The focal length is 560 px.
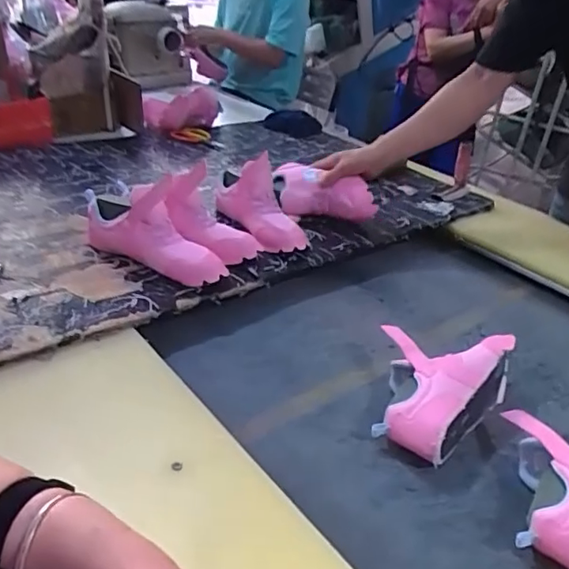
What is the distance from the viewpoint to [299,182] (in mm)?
1198

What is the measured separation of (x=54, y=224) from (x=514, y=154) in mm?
1676

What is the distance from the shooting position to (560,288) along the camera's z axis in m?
1.113

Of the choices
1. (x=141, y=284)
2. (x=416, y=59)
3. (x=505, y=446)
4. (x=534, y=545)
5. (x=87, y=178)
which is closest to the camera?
(x=534, y=545)

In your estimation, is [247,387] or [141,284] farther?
[141,284]

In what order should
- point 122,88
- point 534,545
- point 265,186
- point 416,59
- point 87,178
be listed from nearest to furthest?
1. point 534,545
2. point 265,186
3. point 87,178
4. point 122,88
5. point 416,59

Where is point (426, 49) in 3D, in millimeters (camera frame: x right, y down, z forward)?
(497, -824, 1953)

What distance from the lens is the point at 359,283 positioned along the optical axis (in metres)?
1.067

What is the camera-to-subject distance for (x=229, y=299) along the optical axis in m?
0.969

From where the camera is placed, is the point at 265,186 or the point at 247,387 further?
the point at 265,186

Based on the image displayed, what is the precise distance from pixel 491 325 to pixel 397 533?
50.1 centimetres

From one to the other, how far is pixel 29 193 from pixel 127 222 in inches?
14.65

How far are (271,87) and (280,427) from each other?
72.55 inches

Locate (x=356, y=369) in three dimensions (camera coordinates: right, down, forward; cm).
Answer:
(11.3, 13.4, 88.1)

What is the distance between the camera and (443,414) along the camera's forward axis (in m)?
0.674

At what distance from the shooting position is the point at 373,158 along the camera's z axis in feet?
3.727

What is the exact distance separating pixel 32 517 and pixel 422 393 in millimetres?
510

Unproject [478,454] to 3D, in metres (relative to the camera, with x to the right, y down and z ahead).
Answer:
(0.257, 0.225, 0.737)

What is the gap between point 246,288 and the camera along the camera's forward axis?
93.9cm

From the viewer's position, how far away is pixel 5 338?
73.3 cm

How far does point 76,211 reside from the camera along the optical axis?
110.5 cm

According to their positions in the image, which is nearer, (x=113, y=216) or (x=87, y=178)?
(x=113, y=216)

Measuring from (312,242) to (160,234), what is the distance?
33.1 cm
